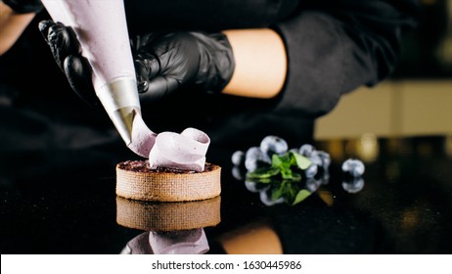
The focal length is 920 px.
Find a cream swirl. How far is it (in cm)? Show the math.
Pixel: (170, 147)
Opposite edges: (132, 138), (204, 155)
Span in pixels = √((204 − 132)² + (155 − 138)²) = 74 px
Actual span ≈ 5.2 cm
Depth = focal length × actual span ÷ span in pixels = 920 × 5.2 ÷ 74 = 64.6 cm
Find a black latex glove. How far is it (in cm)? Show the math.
Pixel: (151, 62)
Opposite edges: (53, 54), (233, 66)
Span in pixels = √((233 − 53)² + (66 − 54)²) = 180 px
Actual span ≈ 15.2 cm
Depth = focal length × actual span ÷ span in pixels = 920 × 15.2 ÷ 180 = 77.7 cm
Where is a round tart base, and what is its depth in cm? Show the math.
Pixel: (166, 183)
Opposite edges: (116, 180), (220, 185)
Span in pixels = √((220 − 116)² + (185 − 180)²) = 104 px
Actual span ≈ 7.2 cm
Depth = focal length × actual span ÷ span in pixels = 920 × 7.2 ÷ 104 = 63.7 cm
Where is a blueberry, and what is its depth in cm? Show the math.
Pixel: (273, 145)
Opposite edges: (260, 144), (288, 146)
Span in pixels = √((288 − 260)² + (146 − 144)²) = 28 px
Actual span ≈ 2.2 cm
Depth = focal length × actual span ÷ span in pixels = 920 × 2.2 ÷ 28 = 72.3 cm
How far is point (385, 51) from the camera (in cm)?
100.3
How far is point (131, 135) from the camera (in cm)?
64.7
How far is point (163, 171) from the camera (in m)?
0.65
